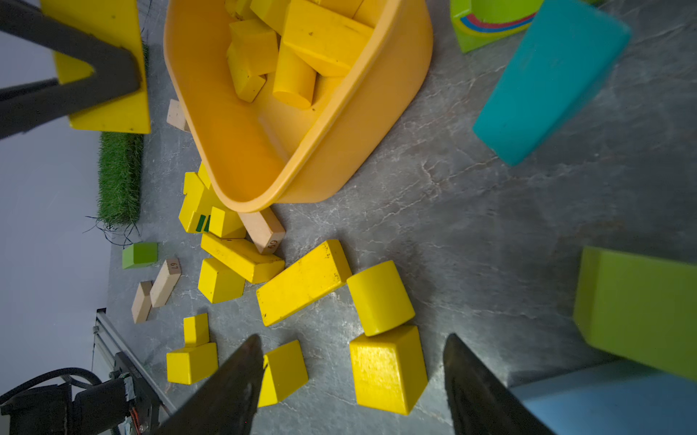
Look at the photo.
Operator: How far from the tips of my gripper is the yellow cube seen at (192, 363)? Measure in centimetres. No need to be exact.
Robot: Approx. 24 centimetres.
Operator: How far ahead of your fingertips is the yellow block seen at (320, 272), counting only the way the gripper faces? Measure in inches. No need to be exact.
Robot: Approx. 3 inches.
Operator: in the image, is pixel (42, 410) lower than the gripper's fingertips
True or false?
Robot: True.
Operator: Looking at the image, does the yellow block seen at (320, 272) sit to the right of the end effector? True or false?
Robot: False.
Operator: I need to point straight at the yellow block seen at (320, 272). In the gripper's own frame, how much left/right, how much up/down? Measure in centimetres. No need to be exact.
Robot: 2 centimetres left, 2 centimetres down.
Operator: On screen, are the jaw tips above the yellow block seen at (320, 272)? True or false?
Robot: False.
